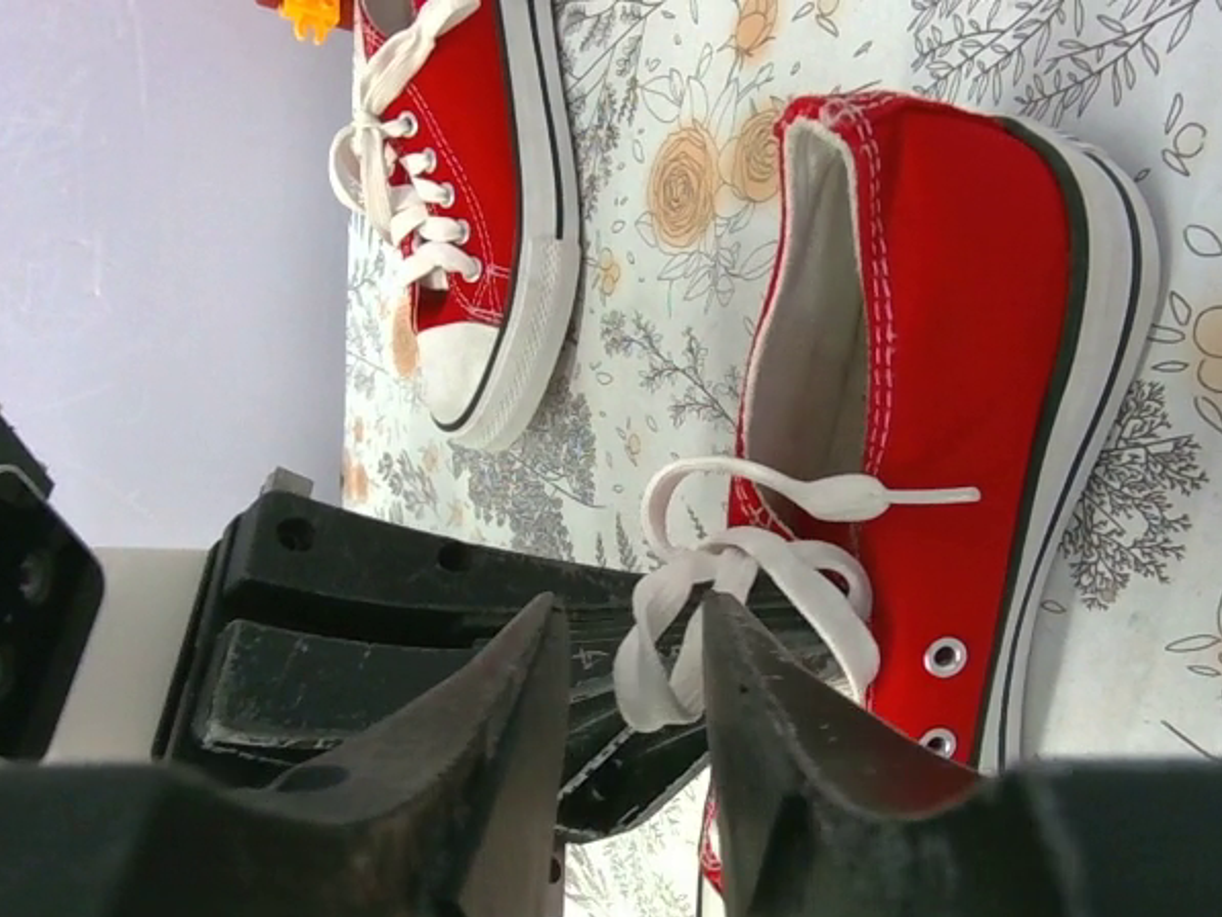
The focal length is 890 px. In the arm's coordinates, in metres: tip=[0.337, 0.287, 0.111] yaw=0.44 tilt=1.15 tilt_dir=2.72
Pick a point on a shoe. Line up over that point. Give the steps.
Shoe: pixel (453, 158)
Going straight down, the gripper lands at: (1010, 548)
Offset right in the picture ≈ -0.215 m
Offset up in the picture ≈ 0.131 m
Picture right, in the arm's axes = (cos(yaw), sin(yaw)) = (cos(0.44), sin(0.44)) = (0.905, 0.426)
Picture up, in the arm's axes = (-sin(yaw), cos(yaw)) = (-0.426, 0.905)
Move = offset right × picture right + offset up × picture up = -0.215 × (0.905, 0.426) + 0.131 × (-0.426, 0.905) = (-0.250, 0.027) m
New position = tip + move = (0.337, 0.287) + (-0.250, 0.027) = (0.087, 0.314) m
Distance to move = √((-0.250)² + 0.027²) = 0.251 m
Lined up before moving (within 0.02 m)? 0.251 ≥ 0.02, so no
